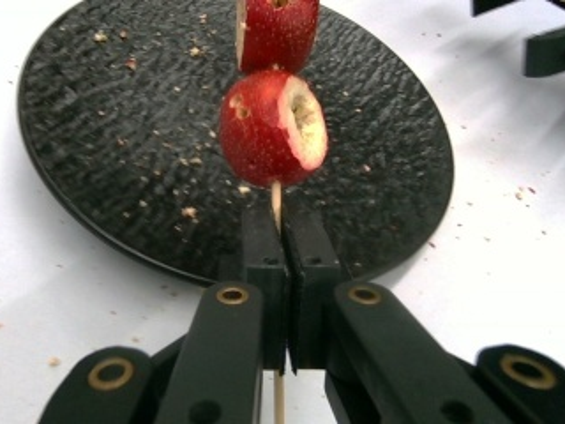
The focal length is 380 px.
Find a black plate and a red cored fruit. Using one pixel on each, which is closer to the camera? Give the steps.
Black plate: pixel (120, 122), depth ≈ 17.4 cm
Red cored fruit: pixel (271, 119), depth ≈ 8.6 cm
Depths: 8.6 < 17.4
Closer to the camera: red cored fruit
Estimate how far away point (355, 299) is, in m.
0.07
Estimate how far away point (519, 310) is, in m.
0.18
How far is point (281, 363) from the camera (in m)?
0.08
